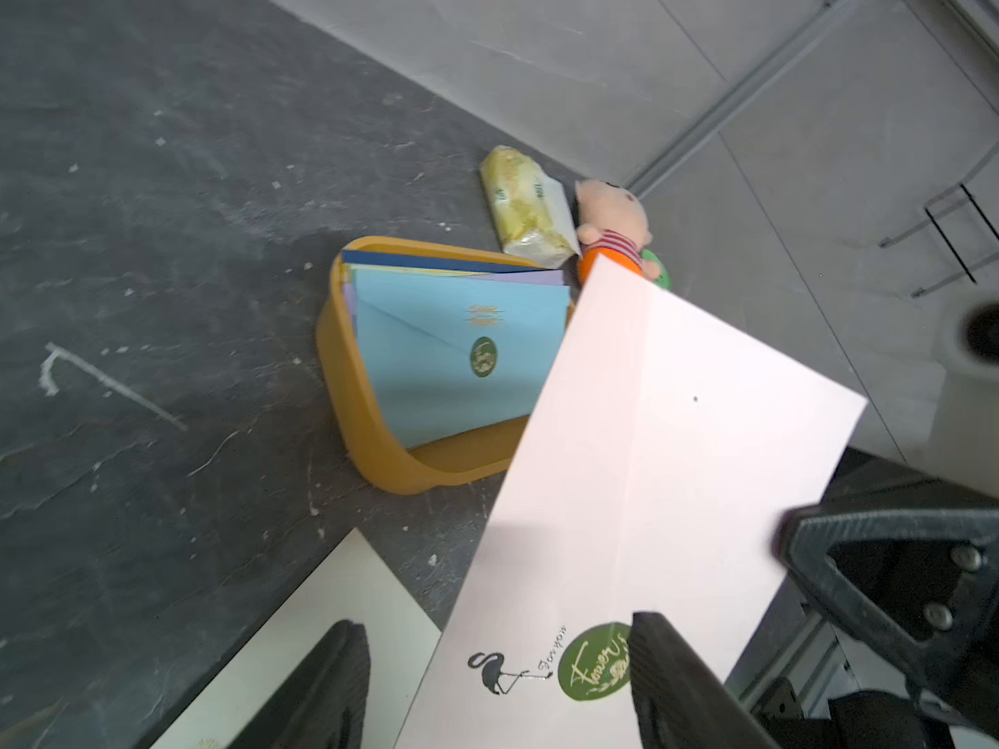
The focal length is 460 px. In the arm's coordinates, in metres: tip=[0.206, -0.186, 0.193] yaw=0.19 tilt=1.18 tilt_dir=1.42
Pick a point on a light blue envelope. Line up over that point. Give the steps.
Light blue envelope: pixel (457, 340)
Spot straight below the gripper: (251, 688)
Offset right in the image ~ 0.068 m
Offset up in the image ~ 0.197 m
Image right, in the arm's axes = (cos(yaw), sin(yaw)) = (cos(0.19), sin(0.19)) = (0.982, 0.189)
Image up, in the arm's axes = (-sin(yaw), cos(yaw)) = (-0.189, 0.982)
Move = offset right * image right + offset up * image up = 0.068 * (0.982, 0.189) + 0.197 * (-0.189, 0.982) = (0.030, 0.206) m
New position = tip + move = (0.206, -0.186) + (0.030, 0.206) = (0.236, 0.020) m
Length of the move = sqrt(0.030**2 + 0.206**2) = 0.208 m
Lined up to begin with (within 0.02 m)? 0.208 >= 0.02, so no
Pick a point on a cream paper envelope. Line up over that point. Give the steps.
Cream paper envelope: pixel (683, 433)
Spot straight below the gripper: (251, 688)
Offset right in the image ~ 0.050 m
Offset up in the image ~ 0.053 m
Image right, in the arm's axes = (cos(yaw), sin(yaw)) = (cos(0.19), sin(0.19)) = (0.982, 0.189)
Image up, in the arm's axes = (-sin(yaw), cos(yaw)) = (-0.189, 0.982)
Move = offset right * image right + offset up * image up = 0.050 * (0.982, 0.189) + 0.053 * (-0.189, 0.982) = (0.039, 0.061) m
New position = tip + move = (0.206, -0.186) + (0.039, 0.061) = (0.245, -0.125) m
Length of the move = sqrt(0.039**2 + 0.061**2) = 0.072 m
Lined up to begin with (within 0.02 m)? 0.072 >= 0.02, so no
